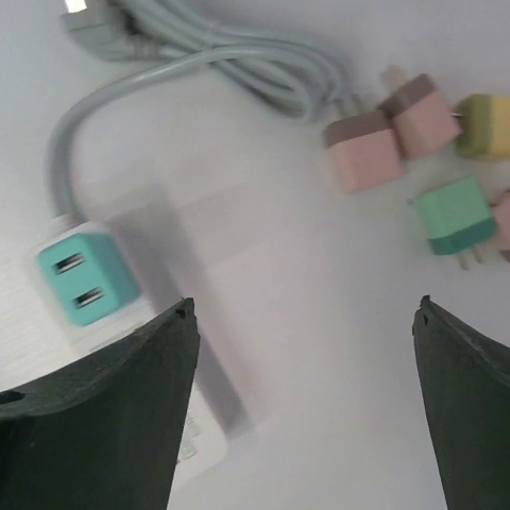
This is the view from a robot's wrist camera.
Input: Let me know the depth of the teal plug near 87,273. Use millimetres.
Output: 209 millimetres
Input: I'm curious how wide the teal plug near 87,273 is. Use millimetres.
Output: 36 millimetres
